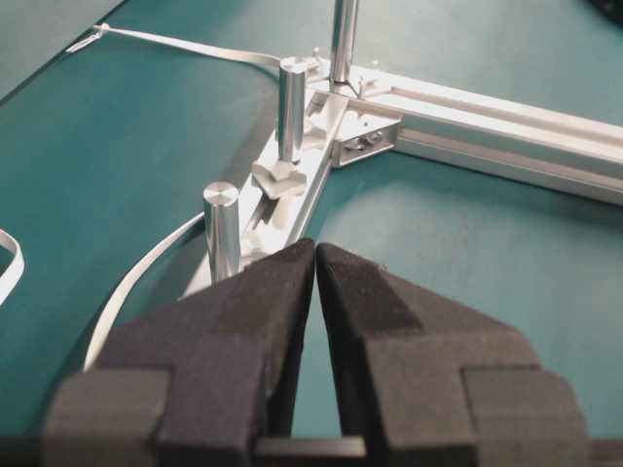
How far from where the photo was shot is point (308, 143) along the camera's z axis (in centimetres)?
30.4

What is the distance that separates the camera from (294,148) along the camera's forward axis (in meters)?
0.289

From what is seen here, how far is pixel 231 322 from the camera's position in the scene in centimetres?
8.7

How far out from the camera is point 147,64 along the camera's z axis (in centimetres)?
39.5

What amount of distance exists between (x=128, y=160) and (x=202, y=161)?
0.130ft

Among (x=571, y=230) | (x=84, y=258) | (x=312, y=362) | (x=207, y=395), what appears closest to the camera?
(x=207, y=395)

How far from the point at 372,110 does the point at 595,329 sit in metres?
0.155

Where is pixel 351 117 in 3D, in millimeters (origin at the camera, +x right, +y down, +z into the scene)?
(28, -60, 333)

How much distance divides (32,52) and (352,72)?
20.1 centimetres

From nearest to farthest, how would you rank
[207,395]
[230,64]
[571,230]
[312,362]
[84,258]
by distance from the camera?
[207,395]
[312,362]
[84,258]
[571,230]
[230,64]

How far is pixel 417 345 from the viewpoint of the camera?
77mm

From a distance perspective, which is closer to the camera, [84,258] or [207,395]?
[207,395]

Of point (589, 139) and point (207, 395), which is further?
point (589, 139)

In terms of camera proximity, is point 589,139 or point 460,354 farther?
point 589,139

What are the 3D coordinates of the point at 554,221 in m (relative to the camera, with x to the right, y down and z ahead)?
(0.132, -0.004, 0.322)

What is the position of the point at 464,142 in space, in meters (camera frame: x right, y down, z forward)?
(0.089, -0.047, 0.337)

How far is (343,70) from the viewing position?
340mm

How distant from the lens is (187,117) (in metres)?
0.362

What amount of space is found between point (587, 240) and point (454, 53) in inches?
6.85

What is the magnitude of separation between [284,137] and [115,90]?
0.145 m

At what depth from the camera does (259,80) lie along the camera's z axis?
15.41 inches

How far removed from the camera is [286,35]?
1.407 feet

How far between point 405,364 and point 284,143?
221 millimetres
